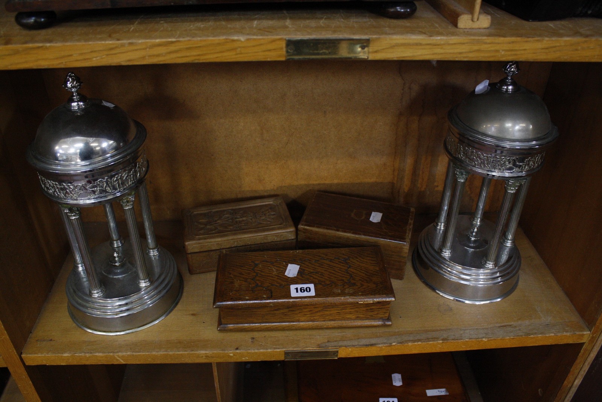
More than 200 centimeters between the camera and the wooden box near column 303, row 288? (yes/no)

No

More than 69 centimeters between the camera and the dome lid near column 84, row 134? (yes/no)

Yes

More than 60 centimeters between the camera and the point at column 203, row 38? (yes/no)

Yes

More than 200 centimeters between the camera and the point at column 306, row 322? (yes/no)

No

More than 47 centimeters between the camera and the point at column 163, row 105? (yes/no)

Yes

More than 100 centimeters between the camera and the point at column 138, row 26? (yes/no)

No

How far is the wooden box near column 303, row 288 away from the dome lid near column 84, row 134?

38.6 centimeters

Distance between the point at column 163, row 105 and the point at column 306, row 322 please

41.5 centimeters

